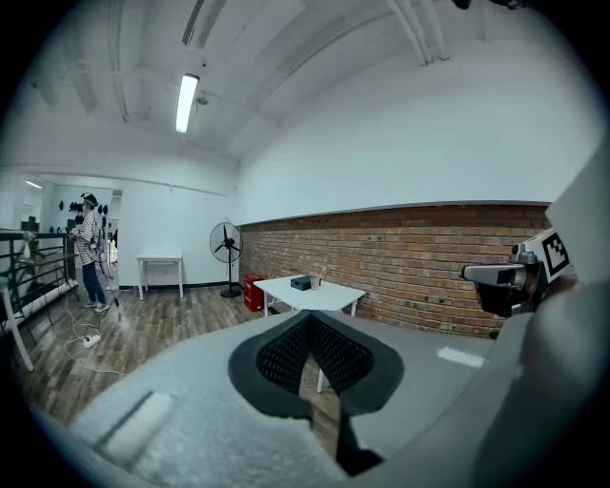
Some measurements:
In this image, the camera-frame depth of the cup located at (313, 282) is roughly 1.13 m.
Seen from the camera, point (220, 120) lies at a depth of 1.86 m.
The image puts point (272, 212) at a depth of 1.93 m.
